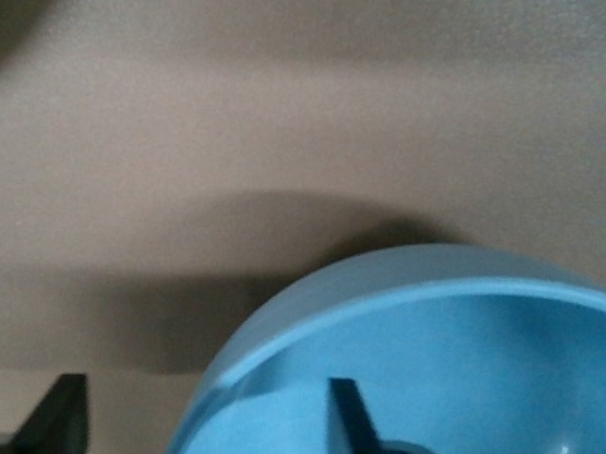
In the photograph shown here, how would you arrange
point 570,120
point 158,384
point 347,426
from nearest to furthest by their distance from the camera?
point 347,426, point 570,120, point 158,384

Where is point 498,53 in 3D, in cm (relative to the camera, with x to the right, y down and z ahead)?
(4.9, -4.4, 15.0)

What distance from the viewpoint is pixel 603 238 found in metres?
0.175

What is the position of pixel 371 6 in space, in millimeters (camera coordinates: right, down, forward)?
(17, -54, 143)

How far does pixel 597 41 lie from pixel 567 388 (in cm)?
9.8

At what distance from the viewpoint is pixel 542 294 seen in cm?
11.2

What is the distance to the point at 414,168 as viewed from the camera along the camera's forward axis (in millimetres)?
162

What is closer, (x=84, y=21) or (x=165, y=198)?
(x=84, y=21)

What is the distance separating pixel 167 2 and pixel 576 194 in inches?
4.79

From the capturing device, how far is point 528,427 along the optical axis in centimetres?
18.7

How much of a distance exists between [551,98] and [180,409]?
0.145 m

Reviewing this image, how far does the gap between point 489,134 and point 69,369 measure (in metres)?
0.145

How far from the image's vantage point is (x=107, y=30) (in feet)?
0.459

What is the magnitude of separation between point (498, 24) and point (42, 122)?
12.0 centimetres

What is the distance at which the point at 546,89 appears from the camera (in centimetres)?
15.5

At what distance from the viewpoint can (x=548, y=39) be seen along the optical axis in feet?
0.492

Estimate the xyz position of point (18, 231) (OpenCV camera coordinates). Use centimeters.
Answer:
(-8.2, 0.1, 16.1)

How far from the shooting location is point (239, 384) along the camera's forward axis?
0.173 m

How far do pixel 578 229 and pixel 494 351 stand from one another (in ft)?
0.142

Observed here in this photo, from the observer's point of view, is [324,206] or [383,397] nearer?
[324,206]

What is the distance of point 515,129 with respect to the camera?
15.9cm

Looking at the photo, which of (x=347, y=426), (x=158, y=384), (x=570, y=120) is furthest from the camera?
(x=158, y=384)

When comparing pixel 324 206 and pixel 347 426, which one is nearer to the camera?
pixel 347 426
